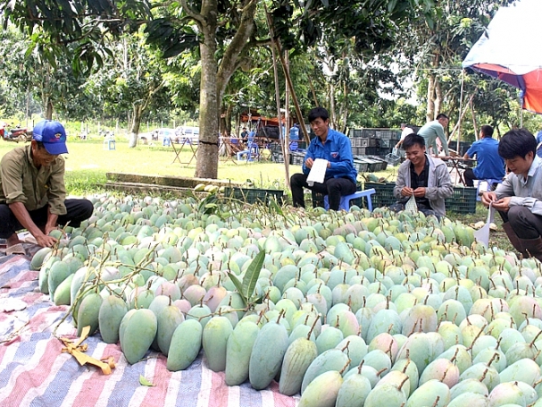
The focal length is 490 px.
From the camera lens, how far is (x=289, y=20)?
533 centimetres

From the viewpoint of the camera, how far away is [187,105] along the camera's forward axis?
52.4ft

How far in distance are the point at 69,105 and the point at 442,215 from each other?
73.2ft

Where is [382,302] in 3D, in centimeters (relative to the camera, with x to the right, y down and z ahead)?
(37, 32, 160)

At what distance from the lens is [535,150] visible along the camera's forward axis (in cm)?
299

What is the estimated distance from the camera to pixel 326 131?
4.30 metres

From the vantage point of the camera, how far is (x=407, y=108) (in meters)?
22.8

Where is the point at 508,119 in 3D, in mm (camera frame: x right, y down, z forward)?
(7663, -2707, 15765)

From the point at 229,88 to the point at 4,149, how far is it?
6.93 metres

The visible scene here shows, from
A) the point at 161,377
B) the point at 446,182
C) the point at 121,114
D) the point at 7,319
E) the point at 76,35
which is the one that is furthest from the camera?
the point at 121,114

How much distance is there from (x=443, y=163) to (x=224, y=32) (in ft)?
10.5

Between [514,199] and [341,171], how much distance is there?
4.89 ft

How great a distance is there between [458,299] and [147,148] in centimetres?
2043

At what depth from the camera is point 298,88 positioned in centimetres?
1380

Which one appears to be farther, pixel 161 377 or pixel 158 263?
pixel 158 263

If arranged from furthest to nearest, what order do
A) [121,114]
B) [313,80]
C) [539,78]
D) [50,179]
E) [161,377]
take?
[121,114] → [313,80] → [539,78] → [50,179] → [161,377]

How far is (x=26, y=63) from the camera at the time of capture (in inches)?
569

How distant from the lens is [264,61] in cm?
1117

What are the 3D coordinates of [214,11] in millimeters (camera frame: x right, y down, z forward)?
(-545, -1860, 4759)

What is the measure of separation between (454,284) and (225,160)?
12214 mm

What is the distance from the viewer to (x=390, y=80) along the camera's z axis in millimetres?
15657

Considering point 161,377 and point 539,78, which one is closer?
point 161,377

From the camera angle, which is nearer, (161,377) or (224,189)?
(161,377)
